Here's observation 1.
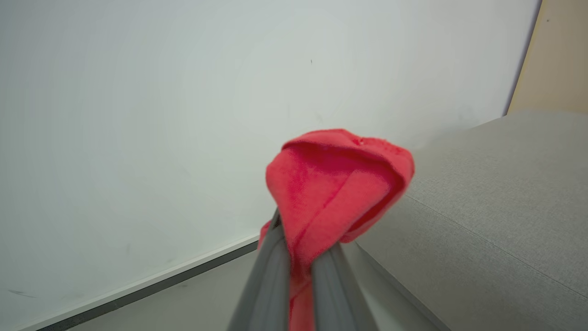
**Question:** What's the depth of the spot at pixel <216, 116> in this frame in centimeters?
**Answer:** roughly 57.5 cm

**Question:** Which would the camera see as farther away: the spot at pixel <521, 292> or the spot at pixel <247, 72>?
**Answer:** the spot at pixel <247, 72>

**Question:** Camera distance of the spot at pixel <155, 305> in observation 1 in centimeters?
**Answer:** roughly 65.4 cm

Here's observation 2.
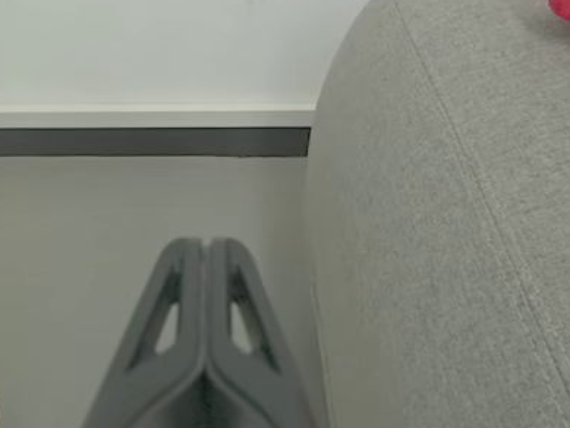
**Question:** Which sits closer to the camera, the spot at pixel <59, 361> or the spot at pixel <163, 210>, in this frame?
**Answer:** the spot at pixel <59, 361>

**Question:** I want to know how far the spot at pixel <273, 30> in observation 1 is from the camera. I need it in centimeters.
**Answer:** roughly 55.6 cm

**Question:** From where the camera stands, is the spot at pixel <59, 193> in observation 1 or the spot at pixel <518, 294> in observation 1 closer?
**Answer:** the spot at pixel <518, 294> in observation 1

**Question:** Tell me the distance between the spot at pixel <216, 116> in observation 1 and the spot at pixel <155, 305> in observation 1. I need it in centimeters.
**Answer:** roughly 59.3 cm

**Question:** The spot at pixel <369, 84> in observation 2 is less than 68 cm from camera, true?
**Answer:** yes

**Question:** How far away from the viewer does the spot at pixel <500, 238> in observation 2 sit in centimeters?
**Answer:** roughly 29.2 cm

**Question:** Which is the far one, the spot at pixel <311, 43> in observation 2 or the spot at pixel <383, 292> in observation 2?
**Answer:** the spot at pixel <311, 43> in observation 2

